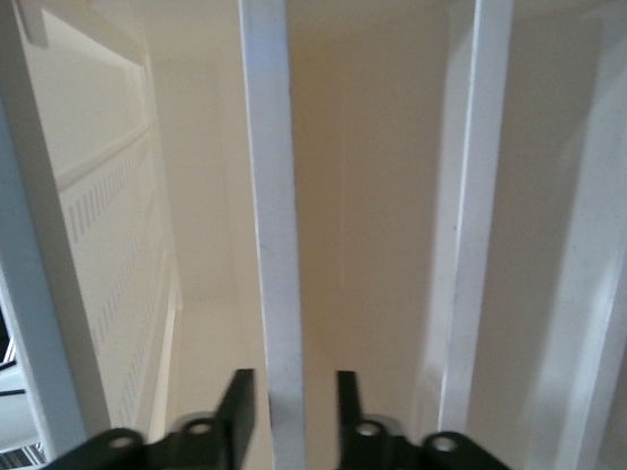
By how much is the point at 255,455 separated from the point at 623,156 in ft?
0.74

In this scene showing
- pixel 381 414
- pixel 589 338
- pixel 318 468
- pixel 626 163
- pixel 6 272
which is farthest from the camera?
pixel 381 414

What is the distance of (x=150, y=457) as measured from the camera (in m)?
0.11

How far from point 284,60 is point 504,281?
16.3 centimetres

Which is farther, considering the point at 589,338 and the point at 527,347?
the point at 527,347

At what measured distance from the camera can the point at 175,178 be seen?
45.1 cm

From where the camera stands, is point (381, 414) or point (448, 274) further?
point (381, 414)

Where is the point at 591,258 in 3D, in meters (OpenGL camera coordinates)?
(0.111, -0.009, -0.172)

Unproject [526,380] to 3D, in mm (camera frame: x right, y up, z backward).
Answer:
(104, -71, -208)

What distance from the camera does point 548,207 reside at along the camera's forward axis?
188 millimetres

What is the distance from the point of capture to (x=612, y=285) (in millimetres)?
164

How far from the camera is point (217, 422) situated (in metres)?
0.12

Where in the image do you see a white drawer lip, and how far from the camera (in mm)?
[276, 253], 114 mm

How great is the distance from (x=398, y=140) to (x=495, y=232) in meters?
0.06

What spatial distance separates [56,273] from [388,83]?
0.536 ft

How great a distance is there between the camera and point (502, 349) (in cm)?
22.0

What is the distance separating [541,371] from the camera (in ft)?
0.65

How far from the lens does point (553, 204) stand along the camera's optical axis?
0.19 meters
